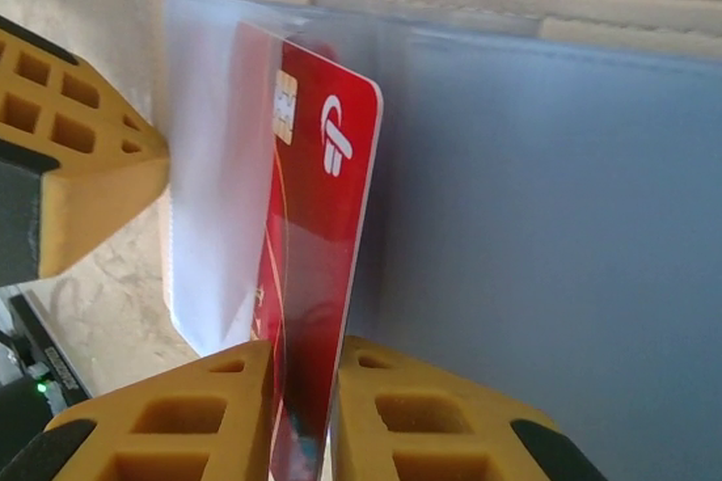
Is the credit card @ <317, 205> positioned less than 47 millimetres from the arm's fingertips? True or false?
true

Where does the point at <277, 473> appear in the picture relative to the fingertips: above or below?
below

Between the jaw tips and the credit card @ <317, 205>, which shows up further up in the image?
the credit card @ <317, 205>

